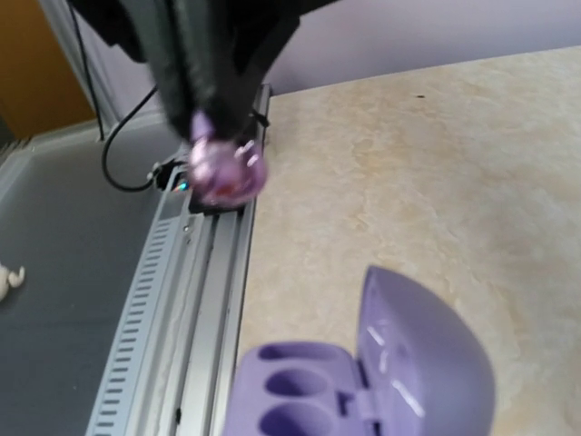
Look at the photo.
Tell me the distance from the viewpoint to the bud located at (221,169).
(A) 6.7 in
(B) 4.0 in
B
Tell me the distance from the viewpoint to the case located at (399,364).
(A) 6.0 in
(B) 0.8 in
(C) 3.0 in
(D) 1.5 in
C
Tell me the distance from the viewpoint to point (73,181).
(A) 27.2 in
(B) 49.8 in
A
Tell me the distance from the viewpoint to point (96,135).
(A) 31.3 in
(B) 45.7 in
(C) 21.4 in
A
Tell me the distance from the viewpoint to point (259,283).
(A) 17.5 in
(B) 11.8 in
A
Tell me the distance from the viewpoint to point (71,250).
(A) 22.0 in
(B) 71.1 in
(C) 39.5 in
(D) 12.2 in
A
